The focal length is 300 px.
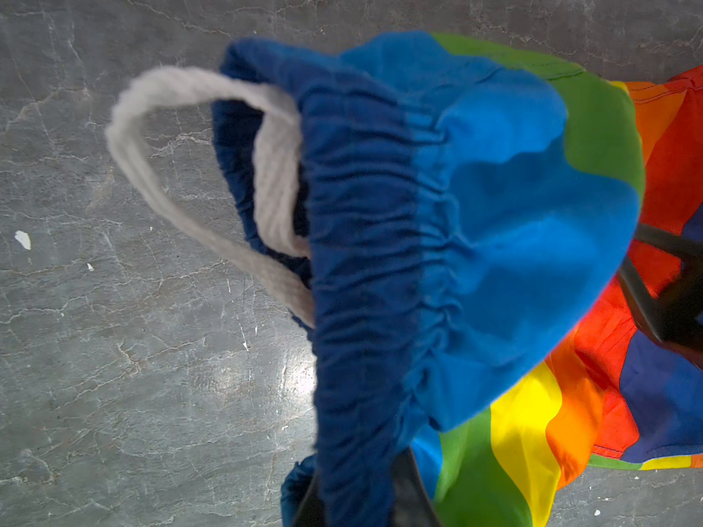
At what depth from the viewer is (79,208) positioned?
0.177 m

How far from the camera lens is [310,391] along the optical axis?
22.6cm

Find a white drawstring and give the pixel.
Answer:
(152, 182)

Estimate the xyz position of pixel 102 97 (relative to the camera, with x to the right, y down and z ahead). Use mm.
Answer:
(-135, -85, 166)

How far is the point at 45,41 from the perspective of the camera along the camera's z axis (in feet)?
0.516

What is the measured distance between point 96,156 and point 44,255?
6.2cm

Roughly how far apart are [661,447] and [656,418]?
0.069 feet

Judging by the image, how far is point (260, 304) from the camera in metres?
0.205

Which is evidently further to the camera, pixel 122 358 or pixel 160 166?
pixel 122 358

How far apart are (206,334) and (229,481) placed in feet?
0.364

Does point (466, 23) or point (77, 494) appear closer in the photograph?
point (466, 23)

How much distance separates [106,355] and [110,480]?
0.285 feet

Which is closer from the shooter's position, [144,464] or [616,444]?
[144,464]

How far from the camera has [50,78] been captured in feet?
0.528

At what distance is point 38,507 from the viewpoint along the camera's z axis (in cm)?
21.3

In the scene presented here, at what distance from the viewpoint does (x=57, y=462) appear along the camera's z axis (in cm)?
20.8

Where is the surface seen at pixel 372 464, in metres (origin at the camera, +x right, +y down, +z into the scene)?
(0.005, 0.039, 0.063)

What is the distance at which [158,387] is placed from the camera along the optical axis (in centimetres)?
20.8
